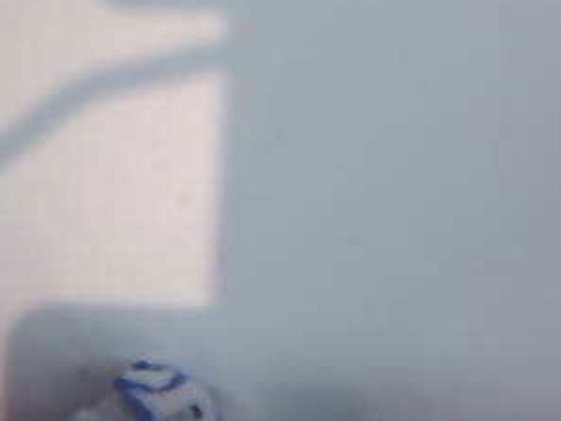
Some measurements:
Q1. How much distance separates the camera from the spot at column 550, row 355?
Options: 0.060m | 0.111m
A1. 0.111m

Q2. How far is the spot at column 550, row 355 located from the spot at column 552, row 127?
Options: 0.057m | 0.113m | 0.029m
A2. 0.029m

Q3. What's the depth to the spot at column 337, row 303?
Options: 0.063m | 0.198m | 0.112m | 0.352m
A3. 0.112m

Q4. how far away is the spot at column 237, row 416 from the camera in this shot
Options: 0.082m | 0.116m | 0.164m
A4. 0.116m

